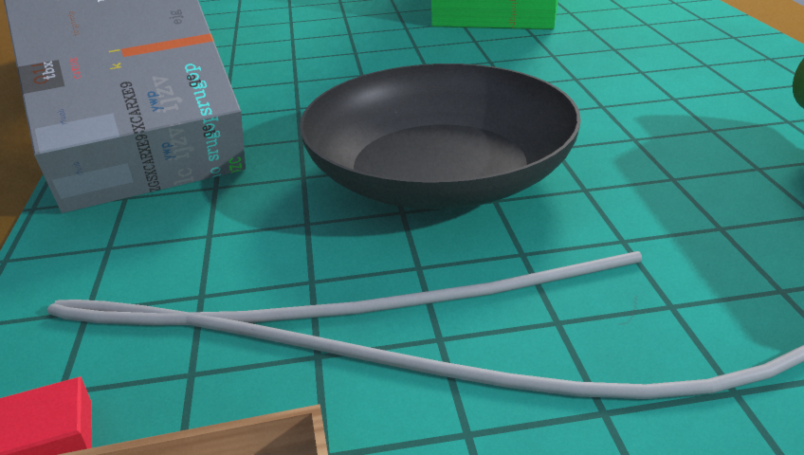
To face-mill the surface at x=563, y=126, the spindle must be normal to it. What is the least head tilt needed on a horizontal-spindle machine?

~33 deg.

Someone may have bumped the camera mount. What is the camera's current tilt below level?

~33 deg.

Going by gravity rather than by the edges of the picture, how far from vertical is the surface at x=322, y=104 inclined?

~11 deg.

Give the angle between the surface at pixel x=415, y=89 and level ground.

~55 deg.

